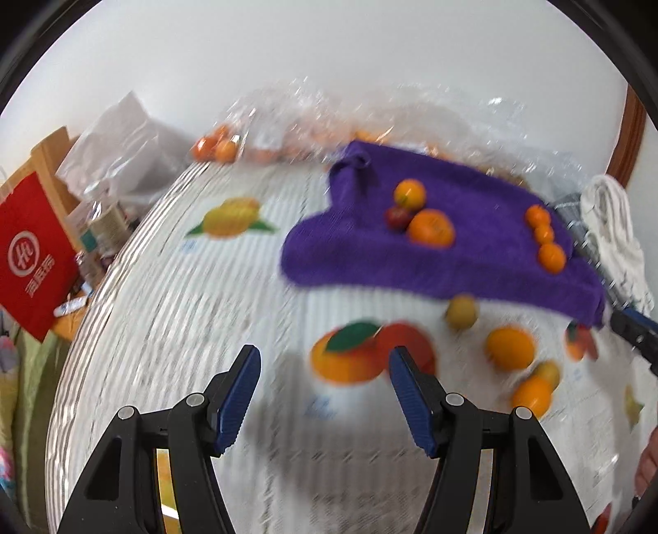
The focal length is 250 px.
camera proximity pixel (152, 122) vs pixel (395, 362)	Pixel (395, 362)
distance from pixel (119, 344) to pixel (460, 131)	49.3 centimeters
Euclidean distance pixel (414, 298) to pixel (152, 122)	46.0 centimeters
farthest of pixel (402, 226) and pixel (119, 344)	Pixel (402, 226)
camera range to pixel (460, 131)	30.3 centimeters
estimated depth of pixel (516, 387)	13.5 centimeters
